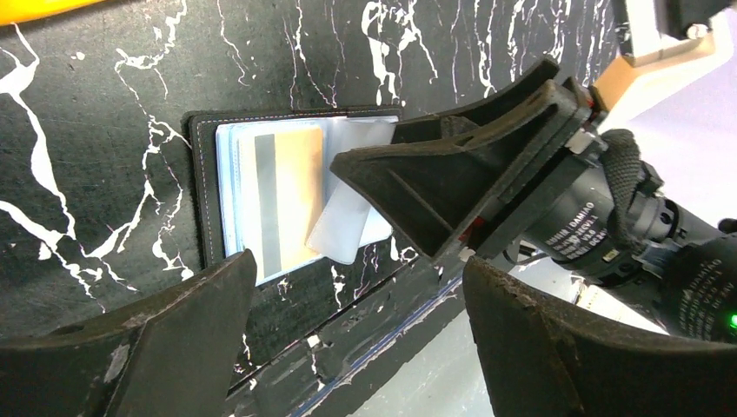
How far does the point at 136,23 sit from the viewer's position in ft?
0.516

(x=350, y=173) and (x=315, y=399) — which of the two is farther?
(x=315, y=399)

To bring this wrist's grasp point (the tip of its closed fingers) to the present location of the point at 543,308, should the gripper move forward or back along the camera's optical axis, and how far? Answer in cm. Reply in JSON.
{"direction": "back", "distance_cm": 6.3}

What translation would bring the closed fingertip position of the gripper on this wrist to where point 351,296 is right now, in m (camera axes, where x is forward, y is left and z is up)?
(0.159, 0.006, -0.052)

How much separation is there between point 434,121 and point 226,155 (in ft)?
0.397

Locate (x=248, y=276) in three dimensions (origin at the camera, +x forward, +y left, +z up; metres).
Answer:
(0.139, 0.042, -0.024)

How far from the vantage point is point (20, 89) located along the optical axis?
0.455 ft

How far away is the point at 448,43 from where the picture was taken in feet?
0.987

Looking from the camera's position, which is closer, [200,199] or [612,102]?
[612,102]

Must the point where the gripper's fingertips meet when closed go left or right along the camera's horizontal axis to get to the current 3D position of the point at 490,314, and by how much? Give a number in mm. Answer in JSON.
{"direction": "right", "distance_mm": 41}

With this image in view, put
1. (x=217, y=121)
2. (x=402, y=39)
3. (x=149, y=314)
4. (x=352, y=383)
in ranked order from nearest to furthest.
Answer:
1. (x=149, y=314)
2. (x=217, y=121)
3. (x=402, y=39)
4. (x=352, y=383)

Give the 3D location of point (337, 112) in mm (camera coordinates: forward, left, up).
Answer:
(242, 16, 64)

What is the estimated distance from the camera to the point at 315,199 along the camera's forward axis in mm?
240

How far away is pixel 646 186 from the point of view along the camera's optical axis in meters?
0.178

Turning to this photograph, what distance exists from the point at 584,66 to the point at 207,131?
526 mm

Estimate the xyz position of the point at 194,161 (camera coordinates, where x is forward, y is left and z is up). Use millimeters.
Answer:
(190, 85, 26)

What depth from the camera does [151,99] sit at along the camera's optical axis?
16.9cm

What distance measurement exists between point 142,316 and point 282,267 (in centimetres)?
15.6

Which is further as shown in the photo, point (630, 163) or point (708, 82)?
point (708, 82)

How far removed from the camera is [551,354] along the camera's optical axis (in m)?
0.077

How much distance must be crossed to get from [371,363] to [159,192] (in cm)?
25.5

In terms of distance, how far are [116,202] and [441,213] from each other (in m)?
0.156

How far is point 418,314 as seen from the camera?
39.2 centimetres

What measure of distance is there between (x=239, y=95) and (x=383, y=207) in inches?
3.81

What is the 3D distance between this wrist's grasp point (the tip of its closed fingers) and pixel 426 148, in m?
0.067

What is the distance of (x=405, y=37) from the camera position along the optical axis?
267 mm

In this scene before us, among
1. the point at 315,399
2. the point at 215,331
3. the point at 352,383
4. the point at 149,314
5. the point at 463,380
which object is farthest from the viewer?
the point at 463,380
